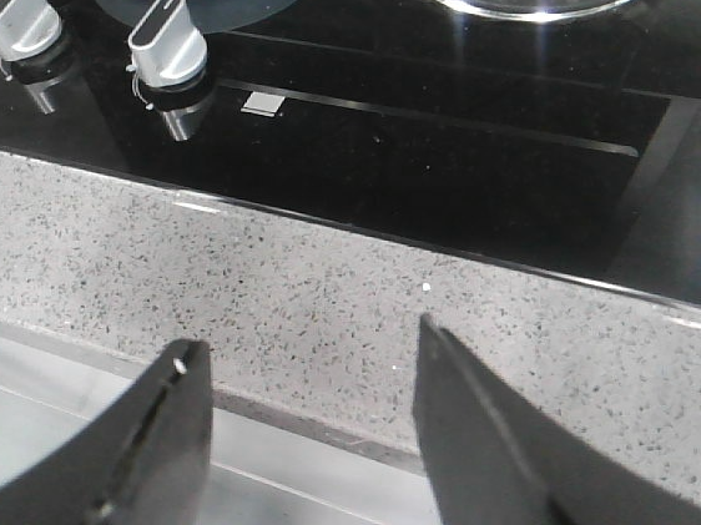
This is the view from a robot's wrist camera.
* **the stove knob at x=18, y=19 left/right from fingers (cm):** 16.3 left
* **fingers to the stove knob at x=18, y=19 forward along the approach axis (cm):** 26.7
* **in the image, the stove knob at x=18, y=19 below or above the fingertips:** above
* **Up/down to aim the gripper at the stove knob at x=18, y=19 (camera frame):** up
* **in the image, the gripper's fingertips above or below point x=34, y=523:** above
